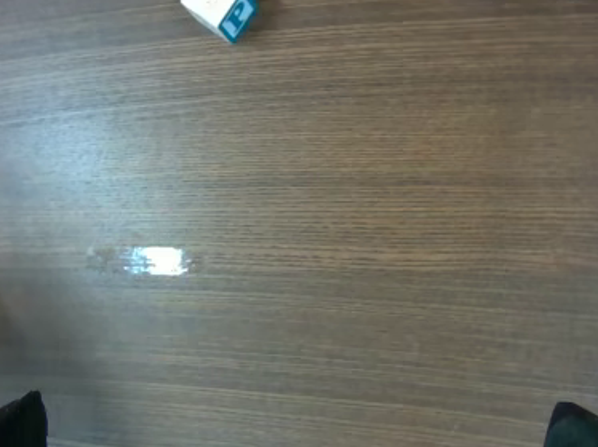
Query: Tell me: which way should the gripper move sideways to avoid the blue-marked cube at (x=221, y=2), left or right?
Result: right
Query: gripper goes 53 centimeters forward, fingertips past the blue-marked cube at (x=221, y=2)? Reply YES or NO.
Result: YES
